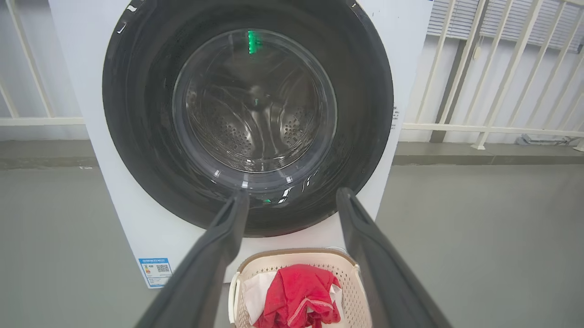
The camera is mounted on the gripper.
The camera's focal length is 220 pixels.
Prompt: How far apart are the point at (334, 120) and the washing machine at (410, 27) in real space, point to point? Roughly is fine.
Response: 20cm.

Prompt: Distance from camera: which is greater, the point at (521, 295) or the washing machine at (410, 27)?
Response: The point at (521, 295).

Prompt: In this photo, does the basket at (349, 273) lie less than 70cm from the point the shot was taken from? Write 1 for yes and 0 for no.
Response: 1

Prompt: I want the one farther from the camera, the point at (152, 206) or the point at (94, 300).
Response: The point at (94, 300).

